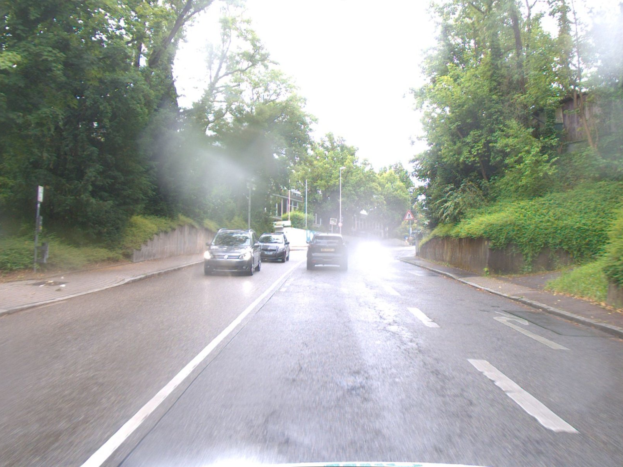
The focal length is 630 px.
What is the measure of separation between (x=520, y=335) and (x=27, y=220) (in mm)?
19758

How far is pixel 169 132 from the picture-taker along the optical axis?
30493 millimetres

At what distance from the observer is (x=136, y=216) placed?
30.6 metres

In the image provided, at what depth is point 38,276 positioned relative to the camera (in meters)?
18.2

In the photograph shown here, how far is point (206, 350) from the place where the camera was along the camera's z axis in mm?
8175

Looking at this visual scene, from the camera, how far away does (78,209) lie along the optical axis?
76.8ft

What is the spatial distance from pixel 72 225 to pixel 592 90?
70.4 ft

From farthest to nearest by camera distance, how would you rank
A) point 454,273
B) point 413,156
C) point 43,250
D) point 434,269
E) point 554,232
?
point 413,156, point 434,269, point 454,273, point 554,232, point 43,250

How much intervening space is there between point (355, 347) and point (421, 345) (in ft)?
3.25

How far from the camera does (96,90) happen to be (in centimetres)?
2452

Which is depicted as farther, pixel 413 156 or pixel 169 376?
pixel 413 156

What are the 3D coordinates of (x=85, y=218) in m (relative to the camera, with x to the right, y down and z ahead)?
(-8.15, -0.52, 23.10)

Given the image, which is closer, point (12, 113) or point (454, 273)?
point (12, 113)

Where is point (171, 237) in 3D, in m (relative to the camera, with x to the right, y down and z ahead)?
(-7.31, 0.18, 33.21)

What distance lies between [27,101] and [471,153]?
19.5 m

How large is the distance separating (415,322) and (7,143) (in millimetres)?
13747

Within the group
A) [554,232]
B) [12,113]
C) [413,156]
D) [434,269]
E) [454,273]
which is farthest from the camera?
[413,156]

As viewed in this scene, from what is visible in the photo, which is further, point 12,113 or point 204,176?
point 204,176

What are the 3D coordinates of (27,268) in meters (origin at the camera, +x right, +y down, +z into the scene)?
(-8.48, 1.01, 19.20)

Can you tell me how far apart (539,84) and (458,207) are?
721 cm

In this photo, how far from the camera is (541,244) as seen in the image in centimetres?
2326

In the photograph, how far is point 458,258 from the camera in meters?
29.9

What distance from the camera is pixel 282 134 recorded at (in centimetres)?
5351
